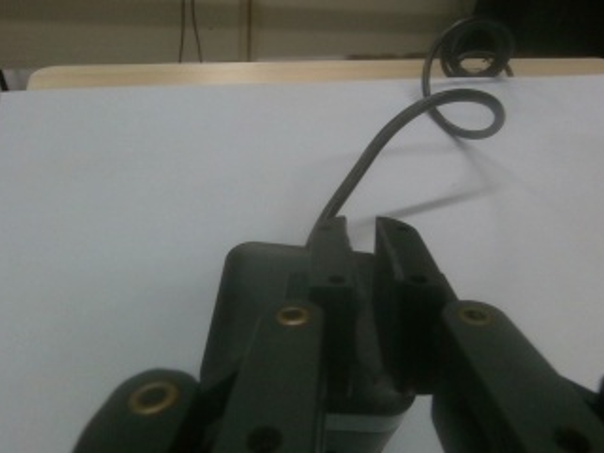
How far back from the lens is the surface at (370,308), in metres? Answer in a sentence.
Looking through the camera, the surface at (370,308) is about 0.105 metres away.
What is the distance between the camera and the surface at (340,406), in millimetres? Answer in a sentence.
The estimated depth of the surface at (340,406) from the camera is 85 millimetres.
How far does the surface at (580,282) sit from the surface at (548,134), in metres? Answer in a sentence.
In the real scene, the surface at (548,134) and the surface at (580,282) are separated by 0.188 metres, point to point.
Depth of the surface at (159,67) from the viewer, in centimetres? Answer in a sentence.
From the viewpoint of this photo, the surface at (159,67) is 42.9 centimetres away.
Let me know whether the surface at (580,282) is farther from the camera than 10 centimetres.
Yes.
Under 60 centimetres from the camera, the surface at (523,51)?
No.
